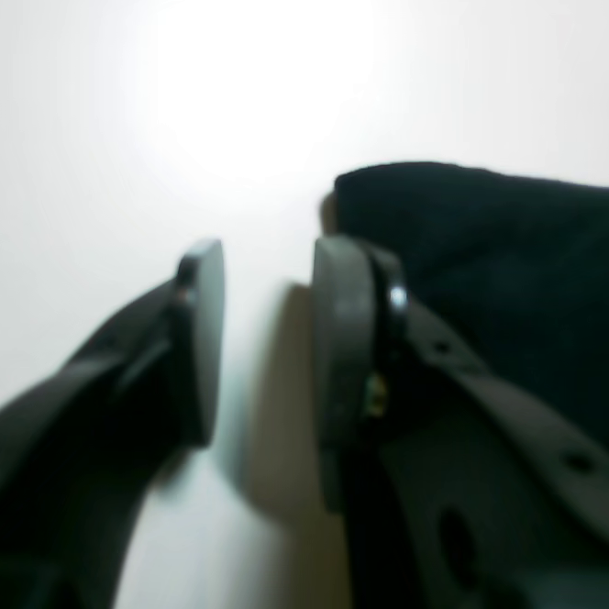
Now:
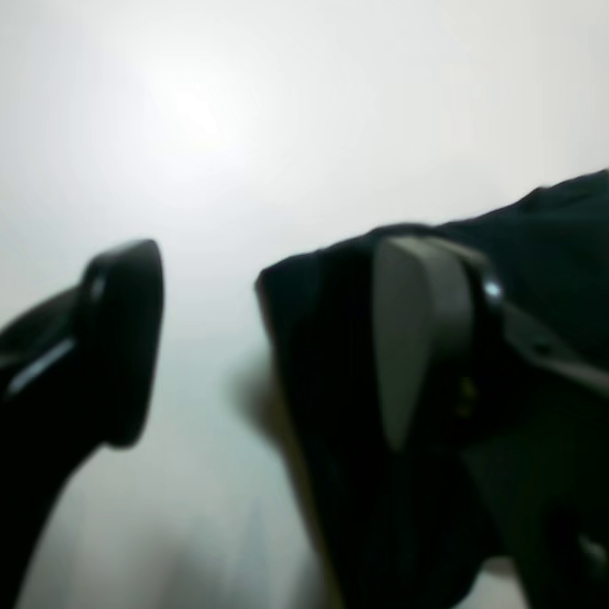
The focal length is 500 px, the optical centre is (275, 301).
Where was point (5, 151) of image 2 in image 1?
out of view
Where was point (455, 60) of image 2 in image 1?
out of view
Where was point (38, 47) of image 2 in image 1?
out of view
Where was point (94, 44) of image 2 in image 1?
out of view
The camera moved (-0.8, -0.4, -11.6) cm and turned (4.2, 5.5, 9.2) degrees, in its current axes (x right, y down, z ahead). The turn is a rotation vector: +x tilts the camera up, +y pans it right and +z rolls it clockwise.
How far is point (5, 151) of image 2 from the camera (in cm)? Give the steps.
In image 1: out of view, so can't triangulate
Estimated depth ≈ 21.0 cm
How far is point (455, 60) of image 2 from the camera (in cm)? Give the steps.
In image 1: out of view, so can't triangulate
Estimated depth ≈ 29.3 cm
